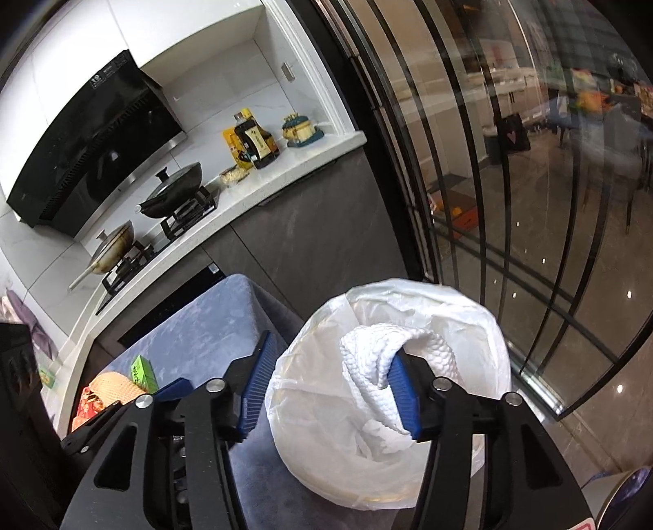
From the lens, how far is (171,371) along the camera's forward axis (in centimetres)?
37.2

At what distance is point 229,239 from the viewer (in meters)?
0.765

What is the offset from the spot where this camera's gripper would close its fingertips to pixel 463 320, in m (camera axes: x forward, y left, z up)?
(0.103, -0.138, -0.010)

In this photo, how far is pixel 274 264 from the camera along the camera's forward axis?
2.851 ft

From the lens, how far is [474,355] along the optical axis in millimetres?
232

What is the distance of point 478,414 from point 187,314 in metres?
0.557

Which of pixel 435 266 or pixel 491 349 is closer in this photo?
pixel 491 349

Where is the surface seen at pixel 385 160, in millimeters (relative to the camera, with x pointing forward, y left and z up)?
(830, -208, 413)

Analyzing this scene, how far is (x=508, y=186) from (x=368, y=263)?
667 mm

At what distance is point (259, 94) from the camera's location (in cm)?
100.5

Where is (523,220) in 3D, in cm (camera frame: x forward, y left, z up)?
(42.6, -42.8, 11.9)

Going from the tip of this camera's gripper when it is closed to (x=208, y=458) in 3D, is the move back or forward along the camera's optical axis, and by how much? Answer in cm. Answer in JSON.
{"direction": "back", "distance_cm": 8.5}

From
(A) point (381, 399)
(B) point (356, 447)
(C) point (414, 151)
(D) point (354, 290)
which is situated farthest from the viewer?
(C) point (414, 151)

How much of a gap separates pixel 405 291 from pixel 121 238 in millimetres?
1111

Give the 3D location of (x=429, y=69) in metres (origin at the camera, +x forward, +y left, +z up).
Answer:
(0.375, -0.218, 0.441)

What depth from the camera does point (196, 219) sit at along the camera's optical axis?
81.4 cm

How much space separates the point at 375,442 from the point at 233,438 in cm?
24.0

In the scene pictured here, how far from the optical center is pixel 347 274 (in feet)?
3.320

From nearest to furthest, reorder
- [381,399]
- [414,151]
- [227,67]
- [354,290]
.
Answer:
[381,399] < [354,290] < [414,151] < [227,67]

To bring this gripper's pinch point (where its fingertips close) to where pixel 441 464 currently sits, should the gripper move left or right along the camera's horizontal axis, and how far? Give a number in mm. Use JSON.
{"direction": "right", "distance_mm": 27}

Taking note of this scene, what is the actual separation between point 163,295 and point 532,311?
1170mm

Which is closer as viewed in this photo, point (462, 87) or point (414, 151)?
point (462, 87)

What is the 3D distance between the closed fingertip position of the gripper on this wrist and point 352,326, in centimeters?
20.8

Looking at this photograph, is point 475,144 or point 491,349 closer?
point 491,349

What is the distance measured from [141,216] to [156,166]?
0.281 m

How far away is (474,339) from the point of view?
0.743ft

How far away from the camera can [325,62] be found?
0.614 meters
